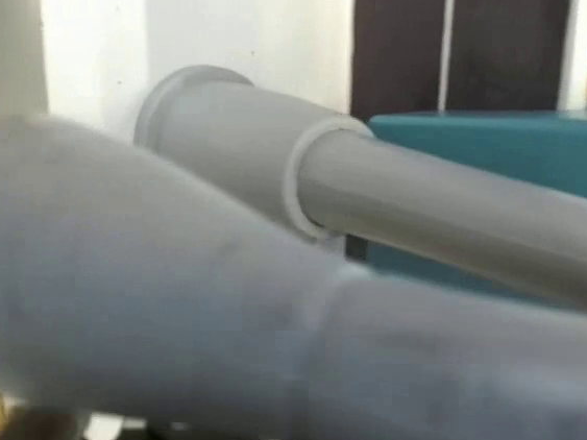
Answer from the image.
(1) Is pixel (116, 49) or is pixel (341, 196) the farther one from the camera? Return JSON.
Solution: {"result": "pixel (116, 49)"}
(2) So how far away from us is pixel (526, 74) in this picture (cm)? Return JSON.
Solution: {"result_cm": 22.9}
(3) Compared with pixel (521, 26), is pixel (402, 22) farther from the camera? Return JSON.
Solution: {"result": true}
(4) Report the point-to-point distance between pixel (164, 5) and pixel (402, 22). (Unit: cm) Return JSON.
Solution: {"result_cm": 8.0}
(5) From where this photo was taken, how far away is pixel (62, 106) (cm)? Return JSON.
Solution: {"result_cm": 23.3}
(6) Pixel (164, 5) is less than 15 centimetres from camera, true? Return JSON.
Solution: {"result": false}
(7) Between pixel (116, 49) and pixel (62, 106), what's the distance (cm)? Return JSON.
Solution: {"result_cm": 2.4}
